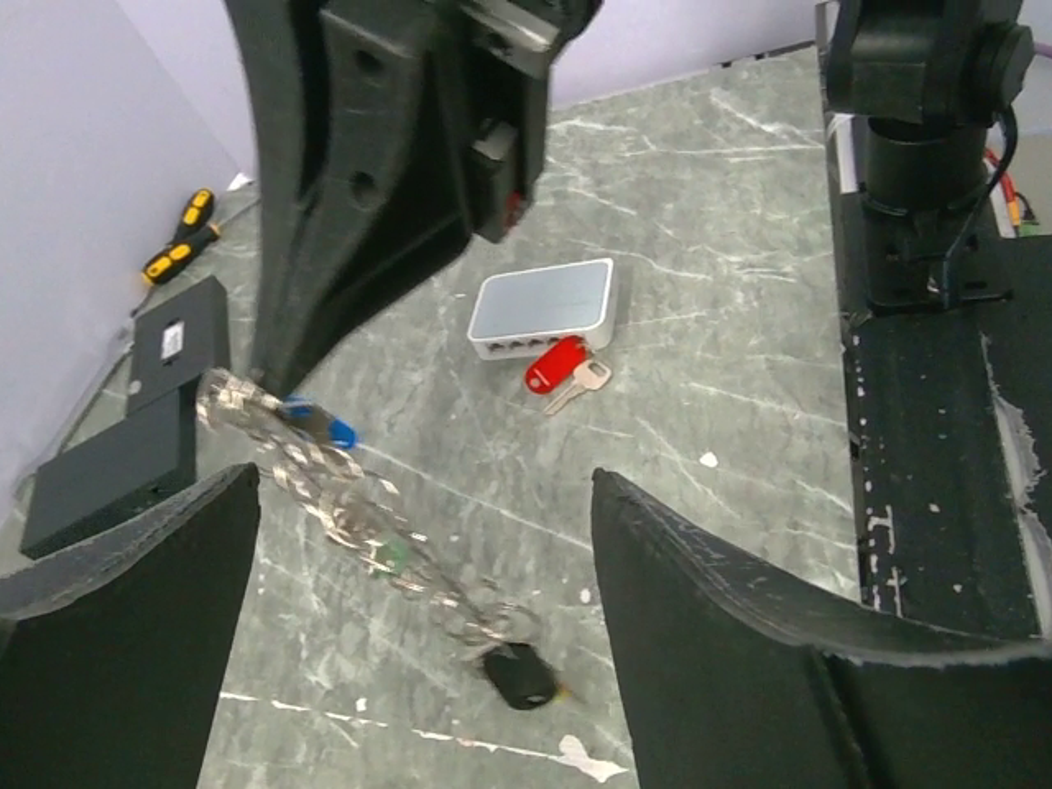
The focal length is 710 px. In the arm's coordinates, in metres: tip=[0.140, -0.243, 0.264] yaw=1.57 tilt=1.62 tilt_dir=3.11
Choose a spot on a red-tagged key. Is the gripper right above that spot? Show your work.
Red-tagged key: at (553, 369)
Going straight down, the gripper lands at: (655, 783)
Error right in the picture ~ -0.020 m
Error up in the picture ~ 0.258 m
Picture right, in the arm's axes = (cos(yaw), sin(yaw)) = (cos(1.57), sin(1.57)) = (0.001, 1.000)
Picture up, in the arm's axes = (-sin(yaw), cos(yaw)) = (-1.000, 0.001)
Move = error right * picture right + error up * picture up = -0.020 * (0.001, 1.000) + 0.258 * (-1.000, 0.001) = (-0.258, -0.020) m
New position = tip + move = (0.140, -0.243) + (-0.258, -0.020) = (-0.118, -0.263) m
Length of the move = sqrt((-0.258)**2 + (-0.020)**2) = 0.259 m
Lined up (within 0.02 m)? 0.259 >= 0.02, so no
